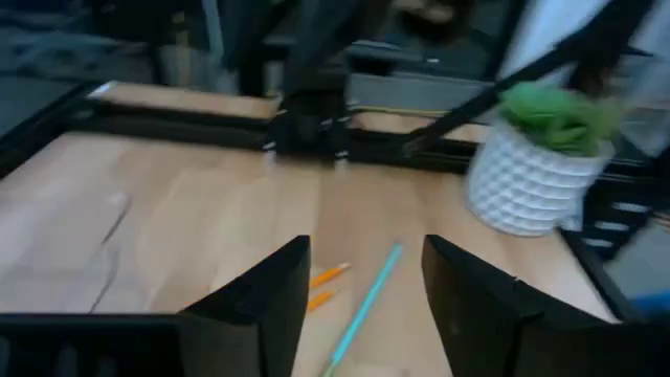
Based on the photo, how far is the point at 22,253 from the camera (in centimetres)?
33.2

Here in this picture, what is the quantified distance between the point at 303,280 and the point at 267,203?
350 mm

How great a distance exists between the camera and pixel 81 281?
31.7 cm

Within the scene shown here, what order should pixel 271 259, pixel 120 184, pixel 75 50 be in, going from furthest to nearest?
1. pixel 75 50
2. pixel 120 184
3. pixel 271 259

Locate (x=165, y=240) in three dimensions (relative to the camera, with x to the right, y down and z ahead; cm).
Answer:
(-18.7, 5.2, 36.7)

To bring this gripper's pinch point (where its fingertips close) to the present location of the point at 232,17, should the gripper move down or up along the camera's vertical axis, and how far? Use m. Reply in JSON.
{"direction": "up", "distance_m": 0.116}

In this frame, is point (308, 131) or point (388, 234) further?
point (308, 131)

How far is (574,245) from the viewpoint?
430 millimetres

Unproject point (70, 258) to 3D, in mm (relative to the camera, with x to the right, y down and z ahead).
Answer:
(-268, 66, 336)

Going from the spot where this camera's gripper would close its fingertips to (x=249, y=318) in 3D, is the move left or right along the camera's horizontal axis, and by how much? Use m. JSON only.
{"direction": "left", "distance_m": 0.025}

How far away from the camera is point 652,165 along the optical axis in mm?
551

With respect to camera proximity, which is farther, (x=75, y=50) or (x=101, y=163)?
(x=75, y=50)

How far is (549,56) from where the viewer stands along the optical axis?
1.367 feet

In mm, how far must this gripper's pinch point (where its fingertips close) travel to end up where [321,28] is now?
131

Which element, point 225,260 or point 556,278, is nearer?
point 225,260

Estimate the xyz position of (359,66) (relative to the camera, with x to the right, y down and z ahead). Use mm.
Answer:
(50, -294, 791)

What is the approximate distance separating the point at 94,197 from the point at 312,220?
0.861 feet

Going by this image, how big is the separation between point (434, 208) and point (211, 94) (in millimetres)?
448

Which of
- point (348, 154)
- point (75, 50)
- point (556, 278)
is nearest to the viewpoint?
point (556, 278)

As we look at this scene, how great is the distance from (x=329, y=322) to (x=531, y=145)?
0.285m

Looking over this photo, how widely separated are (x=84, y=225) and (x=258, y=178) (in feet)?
0.666

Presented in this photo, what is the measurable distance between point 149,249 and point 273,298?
34.7 cm

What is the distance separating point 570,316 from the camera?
59 mm

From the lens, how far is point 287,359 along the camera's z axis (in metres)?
0.076

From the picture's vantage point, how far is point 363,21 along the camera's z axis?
0.648 ft

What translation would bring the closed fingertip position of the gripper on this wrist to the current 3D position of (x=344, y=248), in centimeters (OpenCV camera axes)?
(-0.2, 4.5, 27.7)

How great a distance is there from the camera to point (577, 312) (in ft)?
0.198
